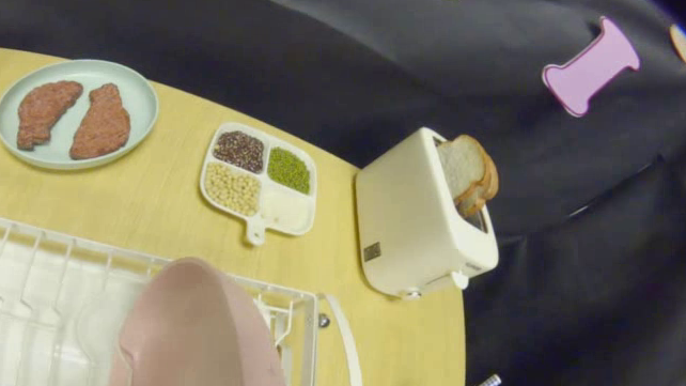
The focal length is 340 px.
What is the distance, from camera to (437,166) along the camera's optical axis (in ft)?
1.430

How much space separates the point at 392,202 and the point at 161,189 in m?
0.288

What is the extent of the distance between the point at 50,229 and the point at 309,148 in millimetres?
422

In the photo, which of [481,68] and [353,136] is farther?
[353,136]

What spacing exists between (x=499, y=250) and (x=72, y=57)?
46.24 inches

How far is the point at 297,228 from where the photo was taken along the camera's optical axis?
43.8 centimetres

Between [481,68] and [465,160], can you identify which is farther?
[481,68]

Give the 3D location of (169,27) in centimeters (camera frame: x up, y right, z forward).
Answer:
(31.5, -23.5, 42.4)

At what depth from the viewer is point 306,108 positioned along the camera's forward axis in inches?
23.52

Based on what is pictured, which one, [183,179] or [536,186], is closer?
[183,179]

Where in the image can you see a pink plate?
(196, 354)

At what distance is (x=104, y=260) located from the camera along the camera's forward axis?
0.858 ft

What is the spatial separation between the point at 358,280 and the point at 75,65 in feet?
1.829

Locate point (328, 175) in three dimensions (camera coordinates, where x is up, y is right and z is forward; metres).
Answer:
(0.032, -0.023, 0.568)

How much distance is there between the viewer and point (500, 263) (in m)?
0.947

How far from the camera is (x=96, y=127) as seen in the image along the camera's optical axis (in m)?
0.338

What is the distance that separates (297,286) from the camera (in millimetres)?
402

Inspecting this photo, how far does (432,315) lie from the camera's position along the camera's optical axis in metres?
0.528
